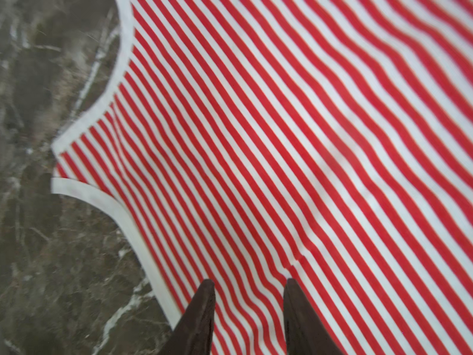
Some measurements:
Side offset from my fingertips to the striped cloth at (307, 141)? (Unit: mm) Roughly is fine. Right: 38 millimetres
From the fingertips, how far forward (along the gripper axis) is the striped cloth? (Unit: mm) Roughly is fine. About 60 millimetres
